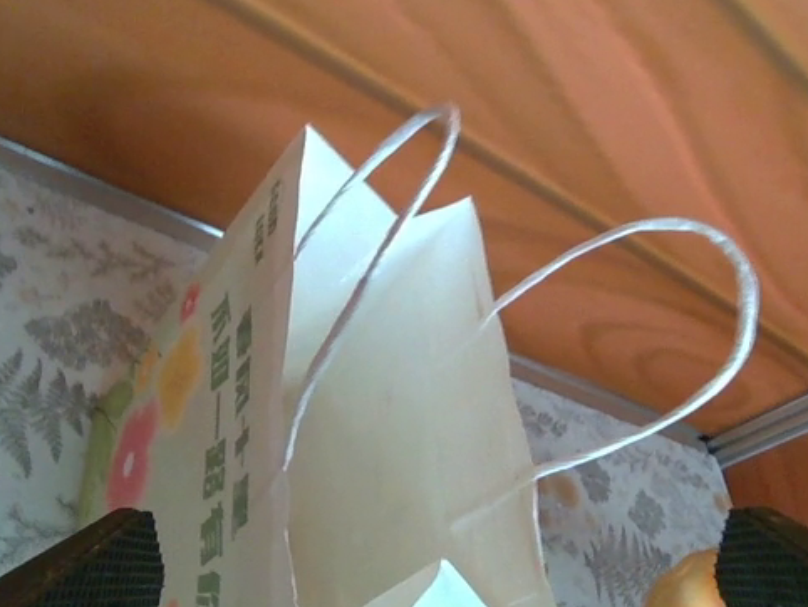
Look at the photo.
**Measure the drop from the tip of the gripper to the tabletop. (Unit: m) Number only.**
0.339

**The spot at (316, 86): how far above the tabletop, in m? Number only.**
0.155

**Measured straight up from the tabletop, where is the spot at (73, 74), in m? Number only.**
0.065

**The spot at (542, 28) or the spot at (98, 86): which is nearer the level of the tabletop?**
spot at (98, 86)

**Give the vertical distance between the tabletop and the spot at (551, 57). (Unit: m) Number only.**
0.275

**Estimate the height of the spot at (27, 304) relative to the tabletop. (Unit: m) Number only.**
0.000

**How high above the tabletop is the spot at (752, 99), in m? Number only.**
0.347

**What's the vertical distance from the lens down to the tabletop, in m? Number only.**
0.412

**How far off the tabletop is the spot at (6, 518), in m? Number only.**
0.000

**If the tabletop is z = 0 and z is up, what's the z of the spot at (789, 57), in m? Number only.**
0.385

